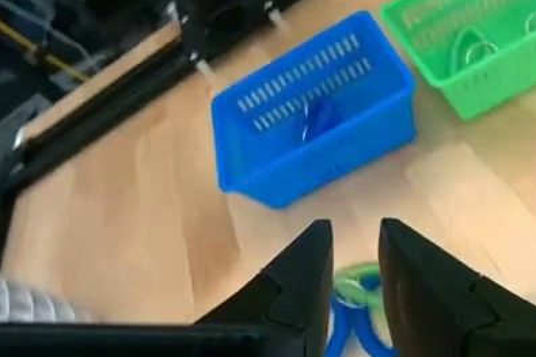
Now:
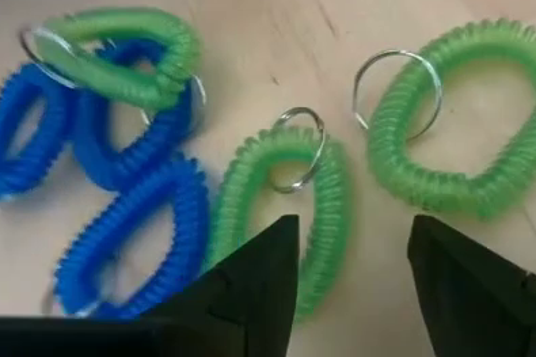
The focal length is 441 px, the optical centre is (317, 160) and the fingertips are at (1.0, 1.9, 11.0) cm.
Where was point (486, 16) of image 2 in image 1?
out of view
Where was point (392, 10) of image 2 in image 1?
[534, 262]
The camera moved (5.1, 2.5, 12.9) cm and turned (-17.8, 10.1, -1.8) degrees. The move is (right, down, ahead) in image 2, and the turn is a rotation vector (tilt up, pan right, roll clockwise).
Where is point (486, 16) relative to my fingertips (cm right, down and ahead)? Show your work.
Match in image 1: out of view, so can't triangulate
Depth by eye ~ 12.4 cm
Right of the camera = (x - centre x) * depth / focal length = (486 - 317) * 12.4 / 441 = 4.8 cm
Down from the camera = (y - centre y) * depth / focal length = (16 - 160) * 12.4 / 441 = -4.0 cm
Offset = (right, down, depth) - fingertips = (4.8, -4.0, 12.4) - (1.0, 1.9, 11.0) = (3.8, -5.9, 1.4) cm
Between the fingers? no
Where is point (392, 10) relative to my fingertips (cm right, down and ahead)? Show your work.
Match in image 1: (534, 262)
Lens distortion: small
Corrected for the turn = (534, 262) rotated by (17.8, -10.1, 1.8) degrees = (439, 126)
Shift in y = 126 - 10 = 116 px
Pixels from centre = 126 - 160 = -34 px
Depth = (focal length * move down - pixels from centre * move ahead) / shift = (441 * 2.5 - (-34) * 12.9) / 116 = (1102.5 - (-438.6)) / 116 = 1541.1 / 116 = 13.3 cm
Right of the camera = (x - centre x) * depth / focal length = (392 - 317) * 13.3 / 441 = 2.3 cm
Down from the camera = (y - centre y) * depth / focal length = (10 - 160) * 13.3 / 441 = -4.5 cm
Offset = (right, down, depth) - fingertips = (2.3, -4.5, 13.3) - (1.0, 1.9, 11.0) = (1.3, -6.4, 2.3) cm
Between the fingers? no
